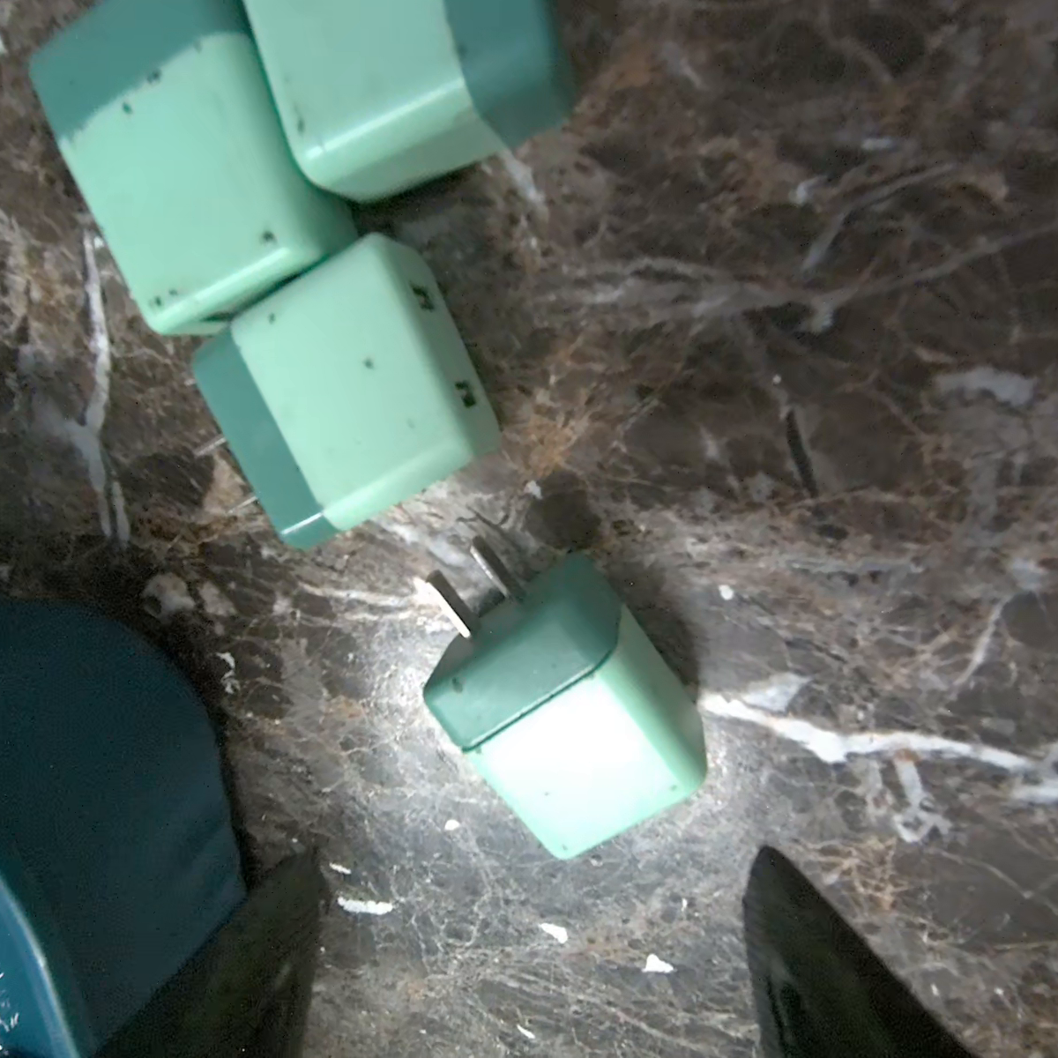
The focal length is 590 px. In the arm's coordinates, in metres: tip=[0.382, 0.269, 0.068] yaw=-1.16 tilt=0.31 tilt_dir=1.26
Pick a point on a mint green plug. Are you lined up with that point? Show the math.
Mint green plug: at (215, 222)
Going straight down, the gripper lands at: (555, 774)
Error right in the picture ≈ -0.062 m
Error up in the picture ≈ 0.096 m
Picture right, in the arm's axes = (cos(yaw), sin(yaw)) = (cos(-1.16), sin(-1.16)) = (0.399, -0.917)
Picture up, in the arm's axes = (-sin(yaw), cos(yaw)) = (0.917, 0.399)
Move = error right × picture right + error up × picture up = -0.062 × (0.399, -0.917) + 0.096 × (0.917, 0.399) = (0.063, 0.095) m
New position = tip + move = (0.382, 0.269) + (0.063, 0.095) = (0.445, 0.364) m
Distance to move = √(0.063² + 0.095²) = 0.114 m
Lined up (within 0.02 m)? 0.114 ≥ 0.02, so no
